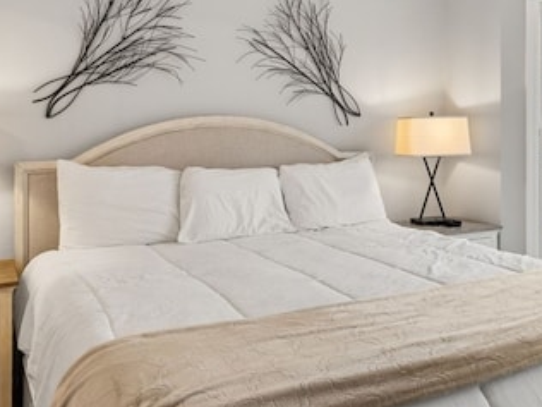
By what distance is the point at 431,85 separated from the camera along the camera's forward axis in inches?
161

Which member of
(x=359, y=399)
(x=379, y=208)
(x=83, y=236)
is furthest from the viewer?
(x=379, y=208)

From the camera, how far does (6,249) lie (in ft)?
9.95

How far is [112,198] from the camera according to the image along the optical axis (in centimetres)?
286

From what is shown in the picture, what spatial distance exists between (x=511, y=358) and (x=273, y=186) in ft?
6.07

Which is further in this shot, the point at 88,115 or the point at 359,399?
the point at 88,115

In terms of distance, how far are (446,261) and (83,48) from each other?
6.78 ft

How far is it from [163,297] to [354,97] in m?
2.29

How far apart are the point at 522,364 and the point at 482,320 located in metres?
0.17

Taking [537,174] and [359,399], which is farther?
[537,174]

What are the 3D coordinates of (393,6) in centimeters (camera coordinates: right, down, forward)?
(82, -132, 392)

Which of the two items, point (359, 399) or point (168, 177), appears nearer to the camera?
point (359, 399)

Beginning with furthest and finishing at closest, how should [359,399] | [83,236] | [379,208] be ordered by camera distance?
1. [379,208]
2. [83,236]
3. [359,399]

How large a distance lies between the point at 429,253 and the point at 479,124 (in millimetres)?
1663

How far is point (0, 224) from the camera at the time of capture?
9.87 feet

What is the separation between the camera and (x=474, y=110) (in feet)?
12.8

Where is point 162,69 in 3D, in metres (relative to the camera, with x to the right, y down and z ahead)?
(-0.59, -0.73, 3.28)

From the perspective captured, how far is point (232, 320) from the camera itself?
1723 millimetres

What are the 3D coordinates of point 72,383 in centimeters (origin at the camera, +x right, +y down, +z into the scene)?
(-46, 42, 151)

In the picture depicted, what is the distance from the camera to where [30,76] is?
9.88ft

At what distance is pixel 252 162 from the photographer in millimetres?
3435

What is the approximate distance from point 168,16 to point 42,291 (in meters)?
1.68

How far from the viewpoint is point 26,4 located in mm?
2966
